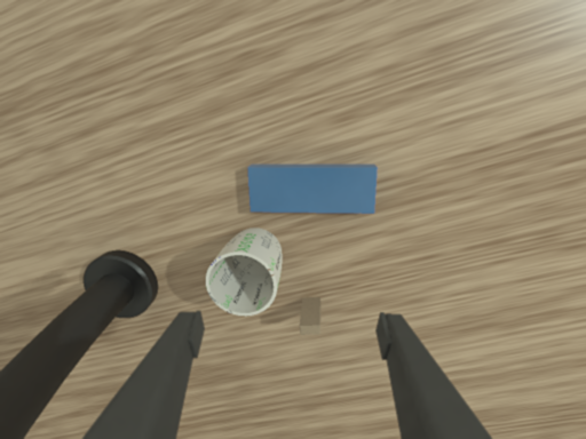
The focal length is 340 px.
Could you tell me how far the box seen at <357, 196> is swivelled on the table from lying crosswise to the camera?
1°

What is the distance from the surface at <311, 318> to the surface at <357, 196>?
15 centimeters

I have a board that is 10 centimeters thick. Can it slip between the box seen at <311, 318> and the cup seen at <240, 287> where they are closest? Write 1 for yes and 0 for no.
0

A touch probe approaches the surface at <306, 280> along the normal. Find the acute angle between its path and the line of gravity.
0°

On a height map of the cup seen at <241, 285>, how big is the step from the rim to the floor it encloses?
7 centimeters

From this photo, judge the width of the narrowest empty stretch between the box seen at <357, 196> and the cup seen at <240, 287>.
2 centimeters

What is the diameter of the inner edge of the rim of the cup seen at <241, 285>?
7 centimeters

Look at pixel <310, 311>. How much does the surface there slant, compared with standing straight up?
0°

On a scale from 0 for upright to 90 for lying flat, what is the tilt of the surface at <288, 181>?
90°

